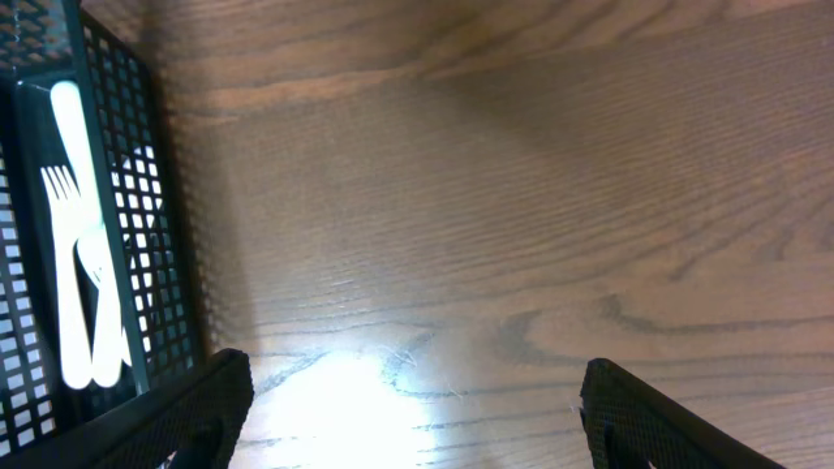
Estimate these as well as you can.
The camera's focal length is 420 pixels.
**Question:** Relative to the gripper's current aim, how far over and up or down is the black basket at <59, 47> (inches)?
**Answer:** left: 9.7, then up: 2.7

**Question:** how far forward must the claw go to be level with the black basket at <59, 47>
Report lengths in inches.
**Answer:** 9.6

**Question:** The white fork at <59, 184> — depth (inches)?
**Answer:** 11.7

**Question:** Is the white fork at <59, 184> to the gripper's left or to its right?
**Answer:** left

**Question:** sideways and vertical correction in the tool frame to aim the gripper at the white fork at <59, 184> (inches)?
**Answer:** left: 9.9, then down: 0.8

